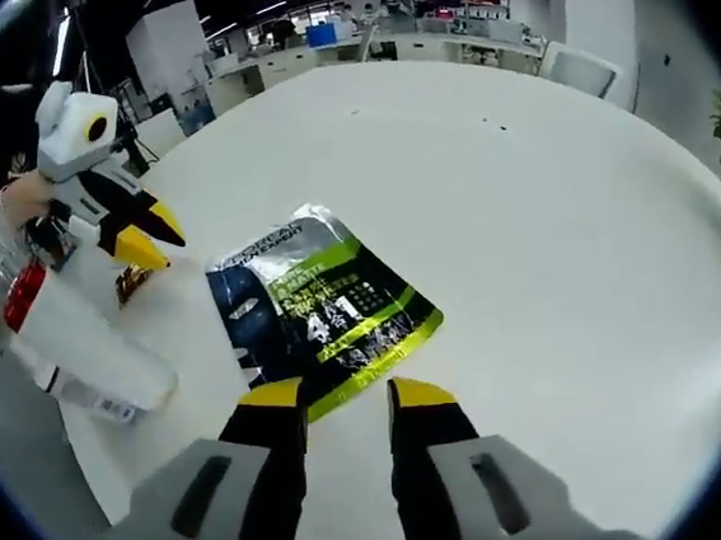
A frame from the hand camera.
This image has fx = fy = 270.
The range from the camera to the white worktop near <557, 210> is 18.8 centimetres.
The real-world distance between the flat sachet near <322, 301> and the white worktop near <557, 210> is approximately 21.5 centimetres.
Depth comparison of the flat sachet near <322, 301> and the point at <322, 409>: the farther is the flat sachet near <322, 301>.
